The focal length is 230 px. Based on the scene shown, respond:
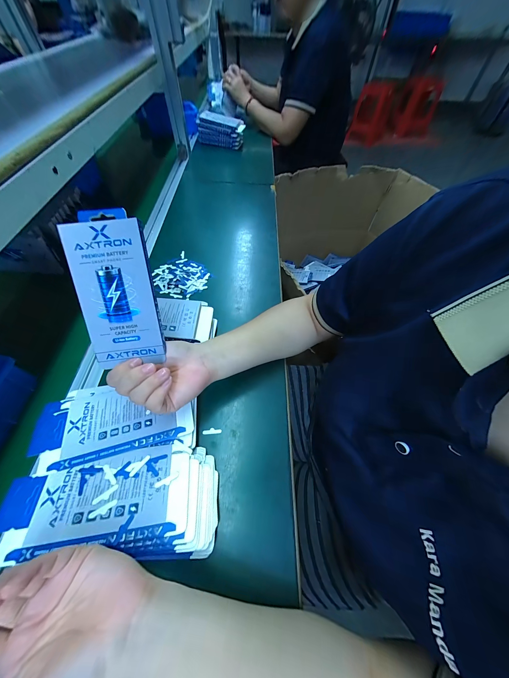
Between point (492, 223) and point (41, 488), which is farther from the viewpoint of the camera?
point (41, 488)

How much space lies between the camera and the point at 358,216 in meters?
1.024

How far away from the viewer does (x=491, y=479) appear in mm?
131

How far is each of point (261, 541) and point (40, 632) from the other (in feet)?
0.644

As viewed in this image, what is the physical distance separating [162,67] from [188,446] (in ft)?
3.263

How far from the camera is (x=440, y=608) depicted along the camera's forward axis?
0.153 m

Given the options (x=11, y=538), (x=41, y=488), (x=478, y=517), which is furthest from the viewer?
(x=41, y=488)

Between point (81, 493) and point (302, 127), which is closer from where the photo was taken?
point (81, 493)

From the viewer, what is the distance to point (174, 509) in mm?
244

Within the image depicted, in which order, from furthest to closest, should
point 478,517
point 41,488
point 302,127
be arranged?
point 302,127 > point 41,488 > point 478,517

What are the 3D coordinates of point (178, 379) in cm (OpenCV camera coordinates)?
(-9.2, 4.9, 27.4)

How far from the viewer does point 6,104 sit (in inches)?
17.12

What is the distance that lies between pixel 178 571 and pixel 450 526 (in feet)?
0.841

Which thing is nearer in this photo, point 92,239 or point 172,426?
point 92,239

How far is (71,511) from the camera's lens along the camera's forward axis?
23.8cm

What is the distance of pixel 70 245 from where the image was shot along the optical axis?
0.761ft

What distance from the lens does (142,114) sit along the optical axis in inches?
34.04

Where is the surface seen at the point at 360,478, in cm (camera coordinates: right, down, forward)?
(11.5, 15.1, 24.6)

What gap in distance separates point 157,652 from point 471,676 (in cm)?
19.7

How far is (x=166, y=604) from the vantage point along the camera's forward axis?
180 mm

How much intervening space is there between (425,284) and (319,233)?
1025mm

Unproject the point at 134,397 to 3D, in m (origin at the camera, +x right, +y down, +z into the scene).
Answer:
(-0.129, 0.063, 0.243)

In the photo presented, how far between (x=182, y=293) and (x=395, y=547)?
0.468m
